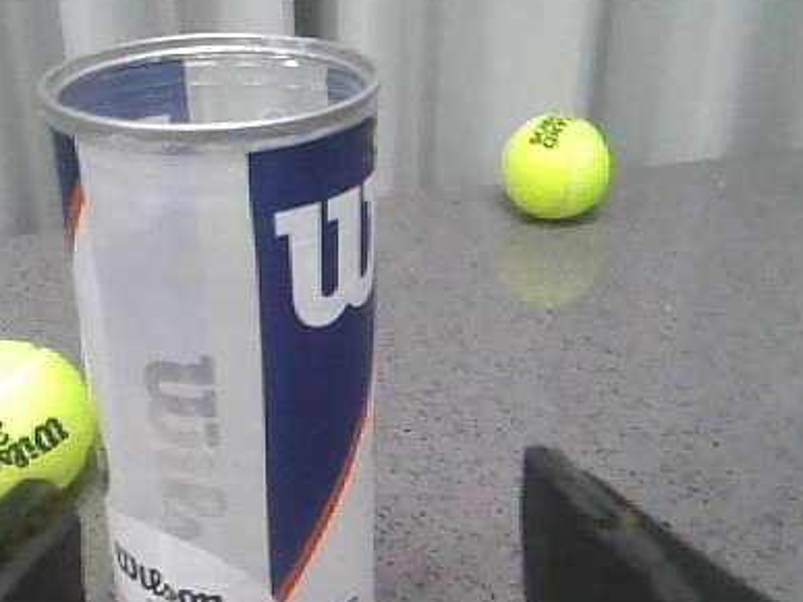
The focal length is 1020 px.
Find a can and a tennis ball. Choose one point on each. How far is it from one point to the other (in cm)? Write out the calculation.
Can: at (214, 154), depth: about 19.9 cm
Tennis ball: at (555, 158), depth: about 63.1 cm
Difference across the image: about 18.6 cm
Depth difference = 63.1 - 19.9 = 43.2 cm
Distance = sqrt(difference across the image^2 + depth difference^2) = sqrt(18.6^2 + 43.2^2) = 47.0 cm
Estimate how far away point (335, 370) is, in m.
0.23
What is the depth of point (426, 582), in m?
0.38
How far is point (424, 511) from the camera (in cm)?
41.6
